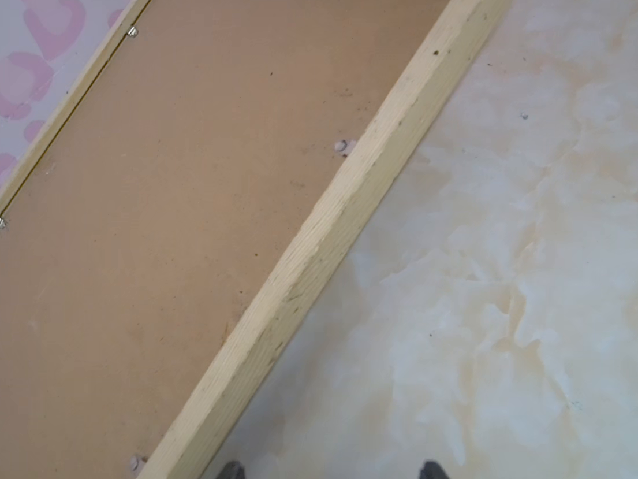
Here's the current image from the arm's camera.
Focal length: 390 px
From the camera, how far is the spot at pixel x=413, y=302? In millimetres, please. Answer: About 202 millimetres
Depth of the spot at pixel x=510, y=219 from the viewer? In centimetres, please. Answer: About 20.5 centimetres
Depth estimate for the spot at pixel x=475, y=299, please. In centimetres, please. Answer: About 19.0 centimetres
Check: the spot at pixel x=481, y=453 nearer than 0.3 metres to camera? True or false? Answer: True
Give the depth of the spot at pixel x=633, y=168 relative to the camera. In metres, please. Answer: About 0.193 metres
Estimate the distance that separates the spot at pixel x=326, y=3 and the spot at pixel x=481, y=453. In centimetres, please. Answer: About 23.1 centimetres
